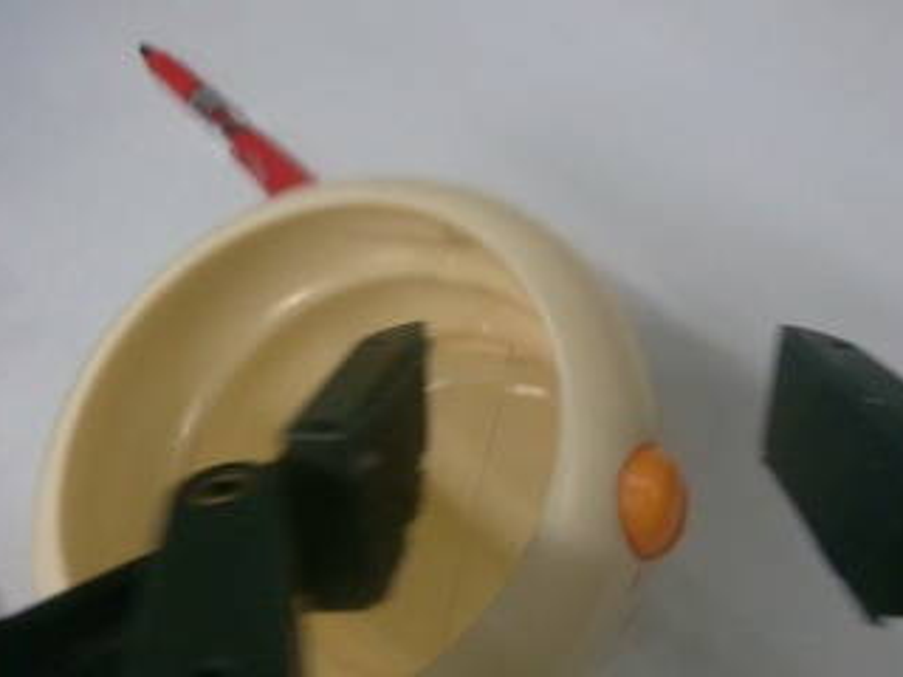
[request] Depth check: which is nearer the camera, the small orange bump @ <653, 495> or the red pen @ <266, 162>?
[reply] small orange bump
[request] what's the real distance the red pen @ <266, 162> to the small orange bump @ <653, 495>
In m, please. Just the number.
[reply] 0.214
